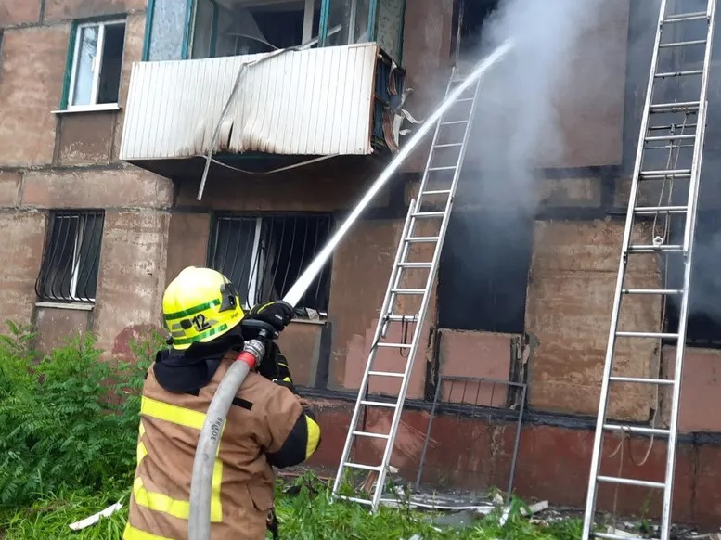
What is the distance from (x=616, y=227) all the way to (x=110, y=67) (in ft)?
21.7

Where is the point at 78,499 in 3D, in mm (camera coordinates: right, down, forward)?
(-2147, 1750, 5266)

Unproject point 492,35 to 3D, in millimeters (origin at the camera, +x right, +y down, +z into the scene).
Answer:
(1298, -2307, 6622)

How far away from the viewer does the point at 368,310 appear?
21.9ft

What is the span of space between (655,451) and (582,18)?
12.5ft

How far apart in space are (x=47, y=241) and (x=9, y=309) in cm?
98

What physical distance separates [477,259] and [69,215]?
5.26 meters

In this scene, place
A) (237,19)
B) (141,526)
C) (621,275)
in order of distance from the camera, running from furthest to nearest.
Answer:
(237,19) → (621,275) → (141,526)

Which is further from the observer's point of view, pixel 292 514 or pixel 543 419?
pixel 543 419

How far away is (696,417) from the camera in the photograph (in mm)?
5303

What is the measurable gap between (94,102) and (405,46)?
13.8ft

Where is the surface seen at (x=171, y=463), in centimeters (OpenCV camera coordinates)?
(-63, 65, 230)

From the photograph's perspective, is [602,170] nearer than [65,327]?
Yes

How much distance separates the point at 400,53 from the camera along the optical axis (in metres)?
6.91

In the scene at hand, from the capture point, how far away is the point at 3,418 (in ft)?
18.2

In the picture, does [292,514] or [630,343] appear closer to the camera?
[292,514]

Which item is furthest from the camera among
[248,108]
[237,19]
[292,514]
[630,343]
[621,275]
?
[237,19]

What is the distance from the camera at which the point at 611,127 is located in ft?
19.3

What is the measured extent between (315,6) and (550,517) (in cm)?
571

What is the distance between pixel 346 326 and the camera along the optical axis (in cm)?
676

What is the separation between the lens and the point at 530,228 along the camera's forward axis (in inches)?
241

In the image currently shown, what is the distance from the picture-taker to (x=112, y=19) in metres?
8.74

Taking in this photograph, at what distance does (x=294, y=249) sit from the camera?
7.29 meters
